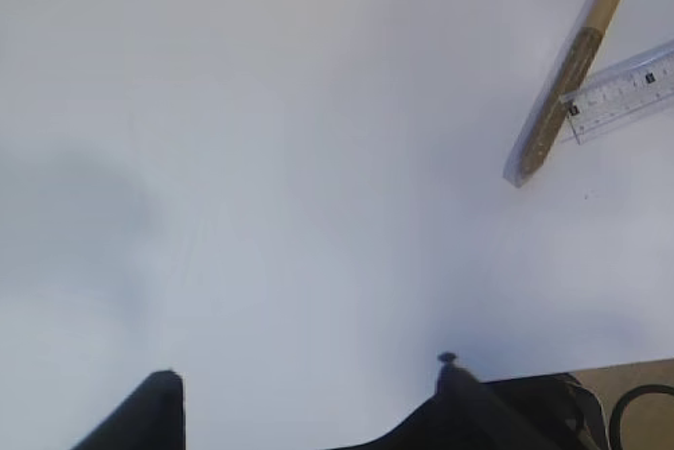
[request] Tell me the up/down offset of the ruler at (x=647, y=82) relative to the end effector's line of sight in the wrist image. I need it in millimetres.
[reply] 19 millimetres up
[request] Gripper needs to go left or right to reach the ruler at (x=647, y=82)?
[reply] right
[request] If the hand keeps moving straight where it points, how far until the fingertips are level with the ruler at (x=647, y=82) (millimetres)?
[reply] 299 millimetres
